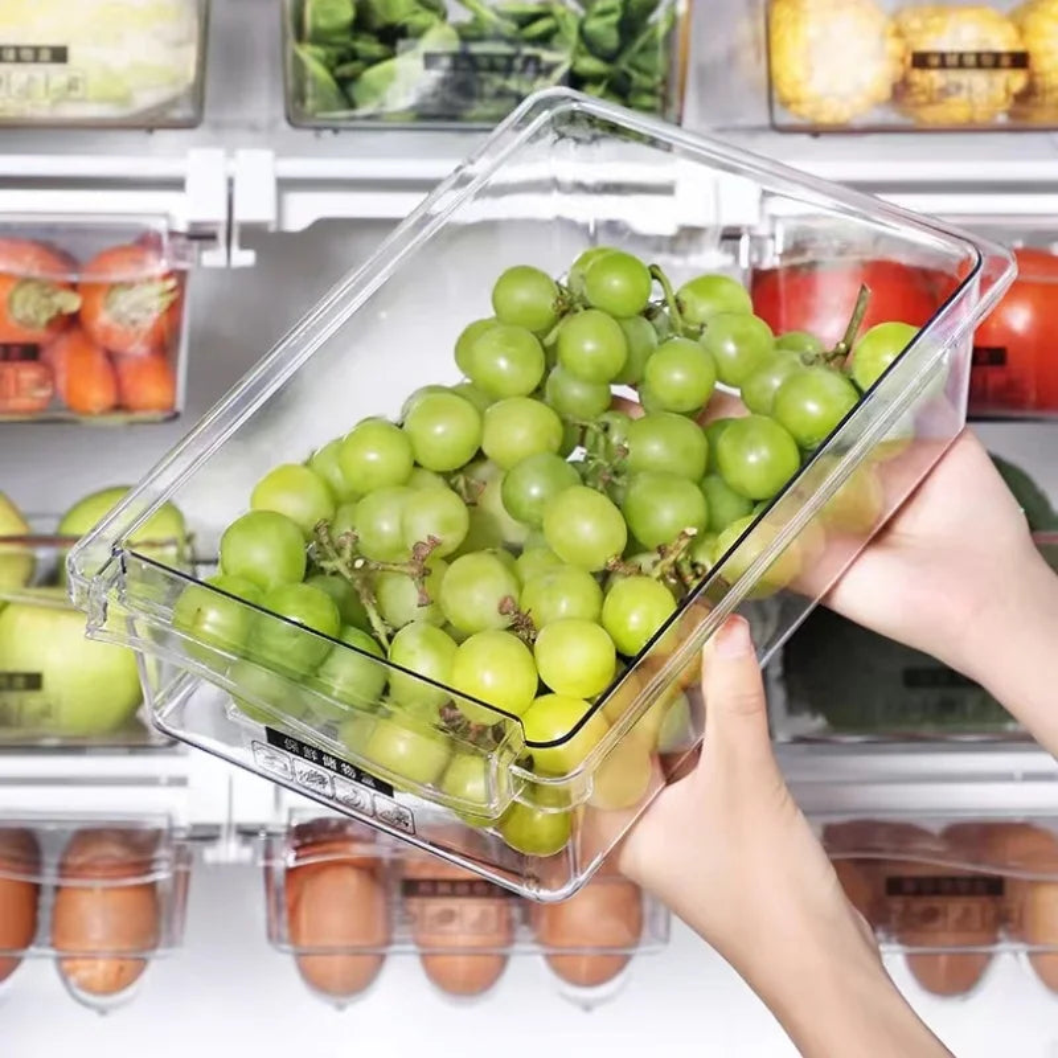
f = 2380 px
I want to know how far the brown egg seen at column 105, row 909 is from the camera. Reply in plain English.
=> The estimated depth of the brown egg seen at column 105, row 909 from the camera is 0.815 m.
Is the breadth of the brown egg seen at column 105, row 909 smaller than 0.081 m? Reply YES or NO.
=> YES
From end to end, how long is the brown egg seen at column 105, row 909? Reply in plain English.
=> Physically, the brown egg seen at column 105, row 909 is about 0.057 m in length.
